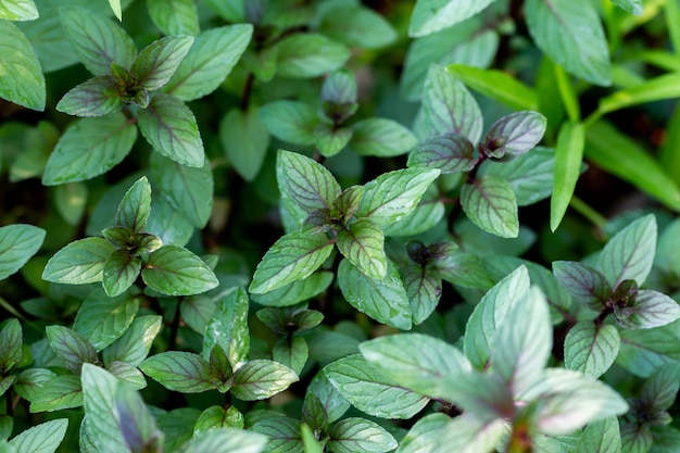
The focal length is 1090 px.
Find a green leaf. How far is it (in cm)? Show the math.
Location: (415, 361)
Edges: (359, 348), (470, 370)
Span in pixels = √((470 - 359)² + (370 - 348)²) = 113 px
Physical span ≈ 4.3 cm
Depth = focal length × physical span / span in pixels = 1090 × 4.3 / 113 = 41.5 cm
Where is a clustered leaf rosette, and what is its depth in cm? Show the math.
Location: (131, 255)
Edges: (58, 251), (212, 271)
Span in pixels = √((212 - 58)² + (271 - 251)²) = 155 px
Physical span ≈ 6.7 cm
Depth = focal length × physical span / span in pixels = 1090 × 6.7 / 155 = 47.1 cm
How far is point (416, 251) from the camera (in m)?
0.49
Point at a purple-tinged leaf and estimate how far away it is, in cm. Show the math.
Location: (449, 107)
Edges: (428, 71), (473, 142)
Span in pixels = √((473 - 428)² + (142 - 71)²) = 84 px
Physical span ≈ 3.9 cm
Depth = focal length × physical span / span in pixels = 1090 × 3.9 / 84 = 50.6 cm
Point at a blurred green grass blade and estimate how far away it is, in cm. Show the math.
Location: (566, 170)
Edges: (554, 230), (575, 123)
Span in pixels = √((575 - 554)² + (230 - 123)²) = 109 px
Physical span ≈ 5.4 cm
Depth = focal length × physical span / span in pixels = 1090 × 5.4 / 109 = 54.0 cm
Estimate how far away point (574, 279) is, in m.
0.48
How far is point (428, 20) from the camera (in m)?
0.54
